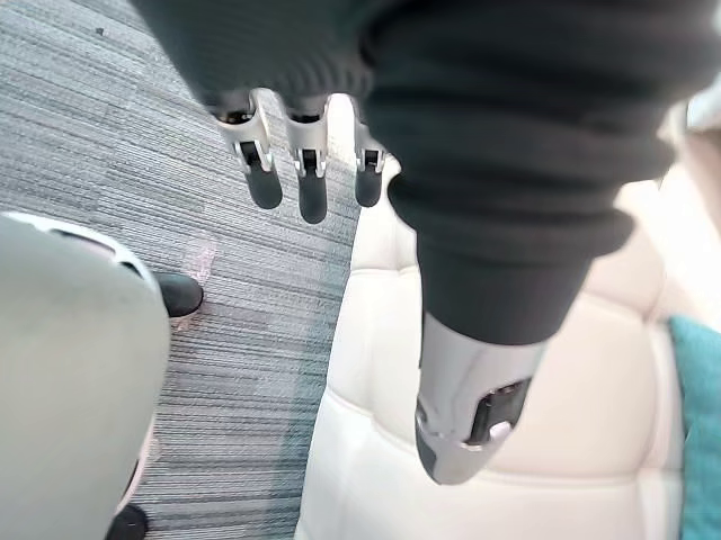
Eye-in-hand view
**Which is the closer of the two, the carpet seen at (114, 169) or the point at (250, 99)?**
point at (250, 99)

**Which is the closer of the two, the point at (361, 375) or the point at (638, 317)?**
point at (638, 317)

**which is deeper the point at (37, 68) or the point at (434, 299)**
point at (37, 68)

